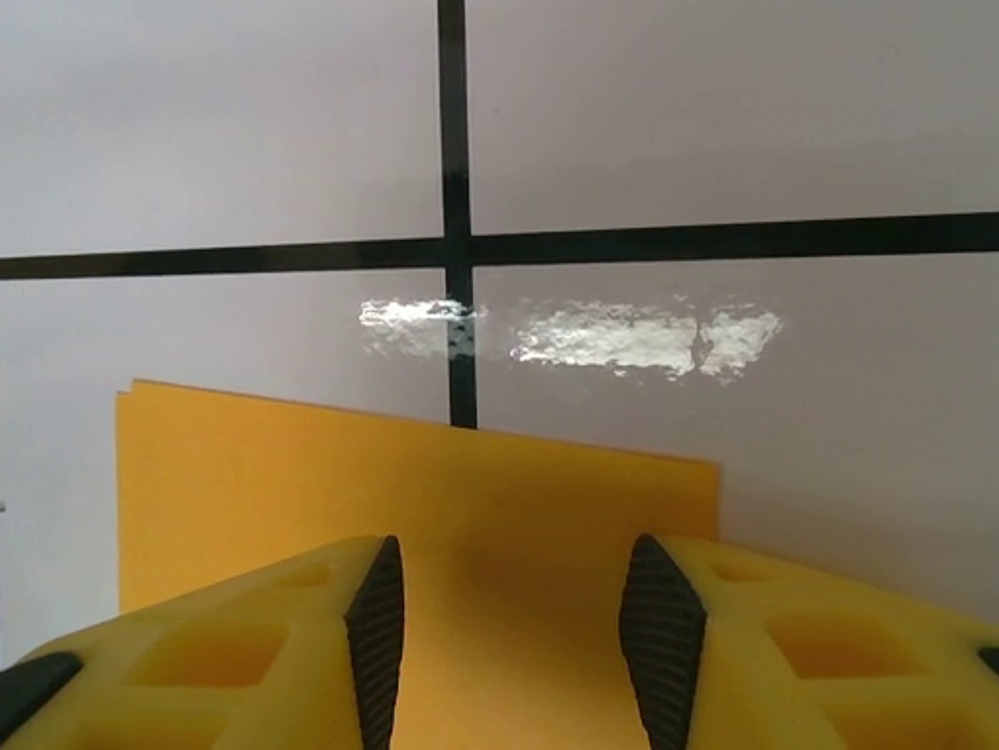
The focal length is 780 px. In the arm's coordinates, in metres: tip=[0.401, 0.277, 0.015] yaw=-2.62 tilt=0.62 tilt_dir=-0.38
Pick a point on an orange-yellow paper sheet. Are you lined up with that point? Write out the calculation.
Orange-yellow paper sheet: at (515, 525)
Where the gripper would land if lowered vertically: (538, 561)
Gap right in the image ~ -0.002 m
Gap up in the image ~ 0.004 m
Image right, in the arm's axes = (cos(yaw), sin(yaw)) = (cos(-2.62), sin(-2.62)) = (-0.867, -0.498)
Image up, in the arm's axes = (-sin(yaw), cos(yaw)) = (0.498, -0.867)
Move = gap right * image right + gap up * image up = -0.002 * (-0.867, -0.498) + 0.004 * (0.498, -0.867) = (0.004, -0.002) m
New position = tip + move = (0.401, 0.277) + (0.004, -0.002) = (0.405, 0.275) m
Distance to move = sqrt(0.004**2 + (-0.002)**2) = 0.004 m
Lined up (within 0.02 m)? 0.004 < 0.02, so yes
